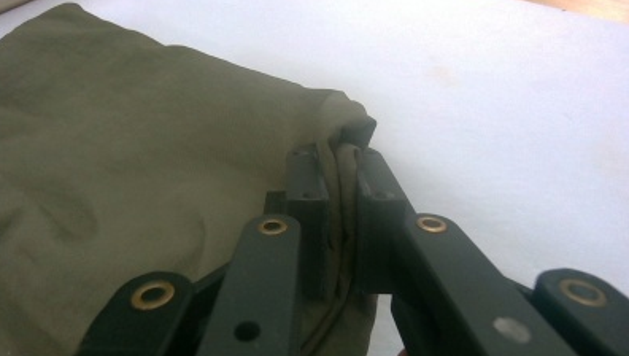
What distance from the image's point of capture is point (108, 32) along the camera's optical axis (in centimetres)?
19.5

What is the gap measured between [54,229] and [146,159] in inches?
1.81

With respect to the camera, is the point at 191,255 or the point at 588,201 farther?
the point at 588,201

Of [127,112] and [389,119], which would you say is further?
[389,119]

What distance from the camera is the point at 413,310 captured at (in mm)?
71

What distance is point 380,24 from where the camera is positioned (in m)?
0.28

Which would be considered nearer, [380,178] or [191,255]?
[380,178]

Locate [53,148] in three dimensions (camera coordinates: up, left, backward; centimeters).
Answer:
(1.5, 13.0, -16.7)

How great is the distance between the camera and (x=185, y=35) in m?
0.27

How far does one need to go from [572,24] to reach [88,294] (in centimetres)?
35.7

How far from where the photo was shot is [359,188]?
8.7 centimetres

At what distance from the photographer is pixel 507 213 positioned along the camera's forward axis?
168 mm

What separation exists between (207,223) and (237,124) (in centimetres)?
4.4

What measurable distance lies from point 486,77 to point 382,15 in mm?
105

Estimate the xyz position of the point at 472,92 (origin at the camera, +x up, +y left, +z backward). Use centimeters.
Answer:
(5.5, -10.2, -22.4)

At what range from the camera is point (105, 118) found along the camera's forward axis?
17.3 centimetres

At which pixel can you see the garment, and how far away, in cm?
(113, 145), 16.5 cm

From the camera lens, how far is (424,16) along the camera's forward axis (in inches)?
11.18
